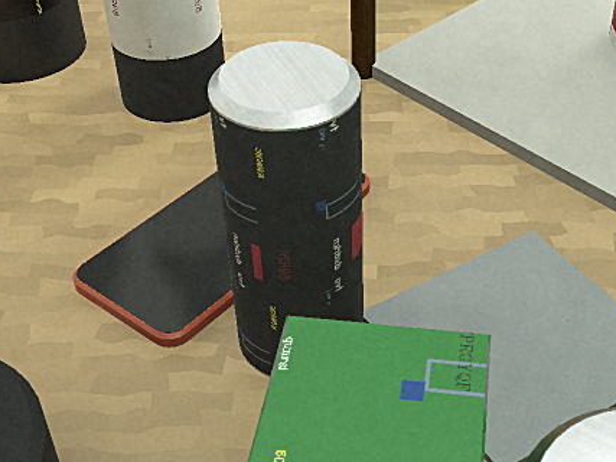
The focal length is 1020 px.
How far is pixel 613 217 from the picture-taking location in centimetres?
48.9

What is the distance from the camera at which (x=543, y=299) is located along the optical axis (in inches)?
17.47

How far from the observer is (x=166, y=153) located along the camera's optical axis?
543 mm

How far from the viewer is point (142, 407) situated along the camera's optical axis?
1.361 ft

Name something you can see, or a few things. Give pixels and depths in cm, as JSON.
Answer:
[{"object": "can", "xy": [289, 188], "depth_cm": 34.9}, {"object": "tile", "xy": [537, 341], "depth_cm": 42.5}]

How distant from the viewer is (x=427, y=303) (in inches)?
17.52

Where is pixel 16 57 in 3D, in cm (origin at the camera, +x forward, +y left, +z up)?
(58.9, 16.6, 9.9)

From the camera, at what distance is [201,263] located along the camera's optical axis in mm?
465

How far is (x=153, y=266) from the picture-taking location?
0.465 m

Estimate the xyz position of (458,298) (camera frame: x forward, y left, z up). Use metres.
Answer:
(0.447, -0.066, -0.030)

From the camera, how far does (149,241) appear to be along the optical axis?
1.568 feet
